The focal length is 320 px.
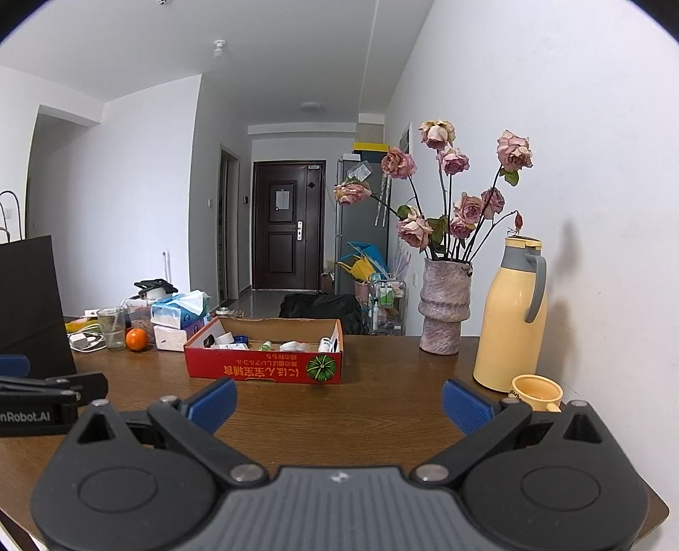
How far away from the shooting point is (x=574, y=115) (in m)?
0.481

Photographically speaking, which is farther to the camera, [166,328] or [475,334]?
[475,334]

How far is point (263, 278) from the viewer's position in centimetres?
515.1

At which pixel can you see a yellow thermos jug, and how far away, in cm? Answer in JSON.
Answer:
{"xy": [512, 314], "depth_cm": 55.1}

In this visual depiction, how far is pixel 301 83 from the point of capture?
287.8 centimetres

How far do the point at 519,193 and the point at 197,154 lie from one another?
3.049 meters

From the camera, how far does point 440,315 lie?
0.753 meters

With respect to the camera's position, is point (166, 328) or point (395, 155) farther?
point (166, 328)

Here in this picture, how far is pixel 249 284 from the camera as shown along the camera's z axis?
199.19 inches

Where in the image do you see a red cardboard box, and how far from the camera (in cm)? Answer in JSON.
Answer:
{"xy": [263, 370], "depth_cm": 61.3}

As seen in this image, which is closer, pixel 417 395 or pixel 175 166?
pixel 417 395

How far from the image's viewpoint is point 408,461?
401 mm

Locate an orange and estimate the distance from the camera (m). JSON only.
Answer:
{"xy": [137, 339], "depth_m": 0.704}

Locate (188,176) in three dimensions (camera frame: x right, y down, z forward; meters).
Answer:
(-1.498, -1.274, 2.652)

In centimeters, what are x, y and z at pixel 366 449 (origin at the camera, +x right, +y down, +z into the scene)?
(3.7, 21.1, 43.1)

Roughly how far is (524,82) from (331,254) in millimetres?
4527

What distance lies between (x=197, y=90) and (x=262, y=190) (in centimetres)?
243.1

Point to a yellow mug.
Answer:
(537, 392)

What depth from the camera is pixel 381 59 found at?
2.136 meters

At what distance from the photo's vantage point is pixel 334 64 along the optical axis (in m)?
2.407

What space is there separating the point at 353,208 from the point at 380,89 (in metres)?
1.393
